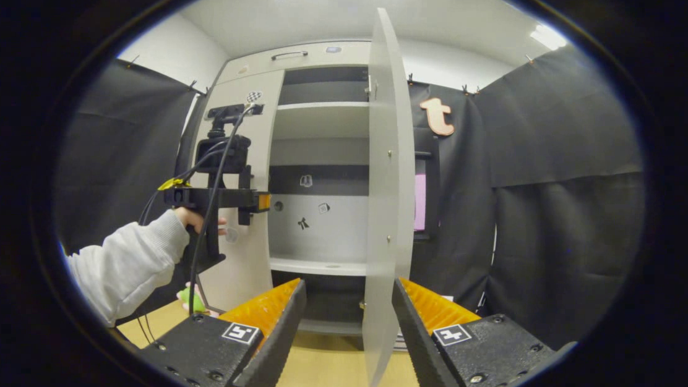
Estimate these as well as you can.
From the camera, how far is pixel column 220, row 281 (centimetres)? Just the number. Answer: 43.3
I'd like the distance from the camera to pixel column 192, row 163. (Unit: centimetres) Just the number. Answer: 42.8
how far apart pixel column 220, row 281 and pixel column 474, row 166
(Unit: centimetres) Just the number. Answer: 125.5
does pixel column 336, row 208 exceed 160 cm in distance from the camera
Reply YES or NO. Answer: NO.
